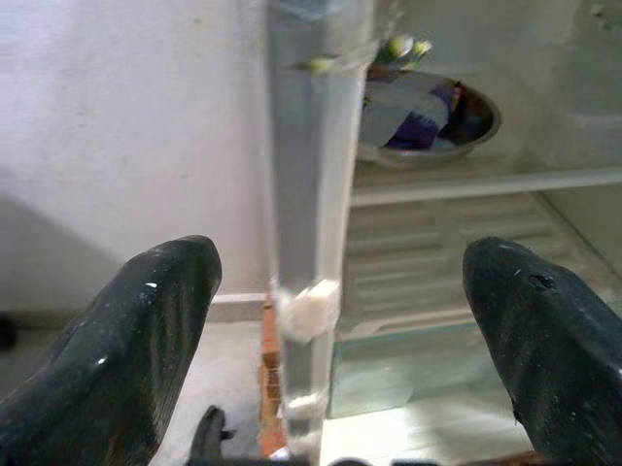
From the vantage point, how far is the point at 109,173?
0.649m

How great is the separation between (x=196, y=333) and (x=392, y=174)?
0.725 ft

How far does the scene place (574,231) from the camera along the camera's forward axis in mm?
487

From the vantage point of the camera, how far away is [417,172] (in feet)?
0.941

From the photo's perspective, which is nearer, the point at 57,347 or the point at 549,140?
the point at 57,347

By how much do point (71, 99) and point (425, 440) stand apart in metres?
0.685

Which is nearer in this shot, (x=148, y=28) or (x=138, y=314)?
(x=138, y=314)

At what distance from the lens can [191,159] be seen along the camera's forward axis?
0.645 metres

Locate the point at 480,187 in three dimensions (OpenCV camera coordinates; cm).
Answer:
(12.5, -3.4, 29.5)

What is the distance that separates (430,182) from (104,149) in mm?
537

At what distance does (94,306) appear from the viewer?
0.212ft

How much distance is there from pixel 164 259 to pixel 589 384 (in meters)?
0.074

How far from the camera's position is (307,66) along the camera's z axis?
0.116 meters

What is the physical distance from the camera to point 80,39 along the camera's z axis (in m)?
0.510

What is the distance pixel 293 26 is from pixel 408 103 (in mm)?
230

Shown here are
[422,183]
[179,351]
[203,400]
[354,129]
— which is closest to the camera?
[179,351]

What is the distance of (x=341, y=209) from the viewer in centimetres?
16.4

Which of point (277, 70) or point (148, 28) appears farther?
point (148, 28)

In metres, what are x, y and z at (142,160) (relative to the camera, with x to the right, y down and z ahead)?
(-0.276, -0.118, 0.637)

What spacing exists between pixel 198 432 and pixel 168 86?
0.623 m

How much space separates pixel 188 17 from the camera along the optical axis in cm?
50.3

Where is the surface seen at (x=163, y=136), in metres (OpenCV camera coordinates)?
(-0.233, -0.151, 0.613)

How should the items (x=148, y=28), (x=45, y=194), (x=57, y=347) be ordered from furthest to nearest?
1. (x=45, y=194)
2. (x=148, y=28)
3. (x=57, y=347)
